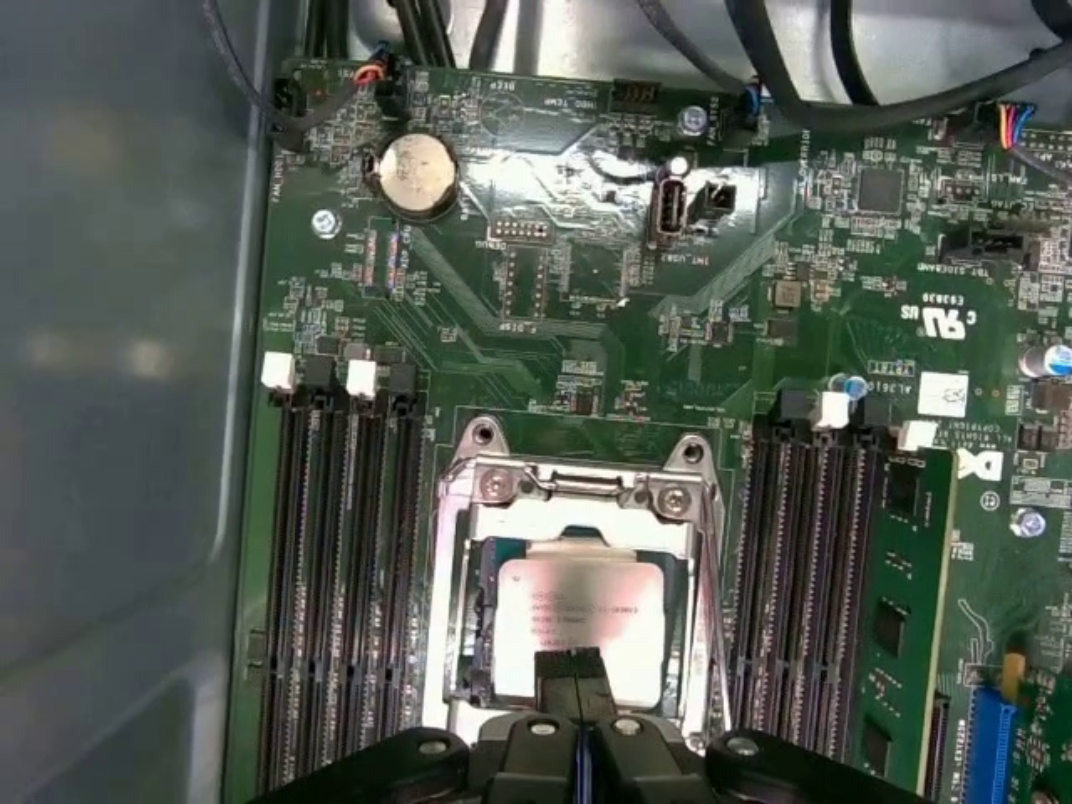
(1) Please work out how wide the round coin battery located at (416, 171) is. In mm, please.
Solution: around 20 mm
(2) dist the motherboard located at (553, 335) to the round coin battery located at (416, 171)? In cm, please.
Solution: around 5.5 cm
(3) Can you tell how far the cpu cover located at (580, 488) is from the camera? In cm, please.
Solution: around 17.2 cm
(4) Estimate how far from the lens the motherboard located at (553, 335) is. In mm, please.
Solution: around 177 mm
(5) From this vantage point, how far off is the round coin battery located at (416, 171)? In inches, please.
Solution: around 6.7 in
